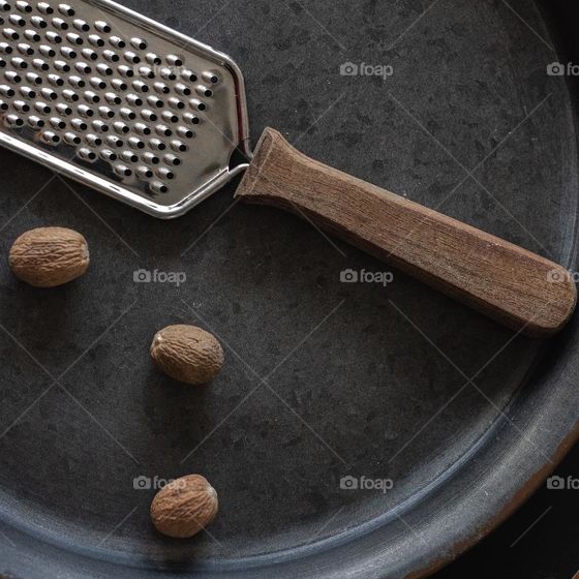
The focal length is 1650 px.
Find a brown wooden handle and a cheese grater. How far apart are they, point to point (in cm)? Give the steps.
Brown wooden handle: at (415, 238), depth ≈ 51.4 cm
Cheese grater: at (171, 127), depth ≈ 51.9 cm
Offset across the image ≈ 8.4 cm
Depth offset = 51.9 − 51.4 = 0.5 cm
Distance = √(offset across the image² + depth offset²) = √(8.4² + 0.5²) = 8.4 cm
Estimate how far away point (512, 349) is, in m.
0.532
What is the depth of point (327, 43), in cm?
53.1
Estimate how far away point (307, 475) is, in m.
0.525
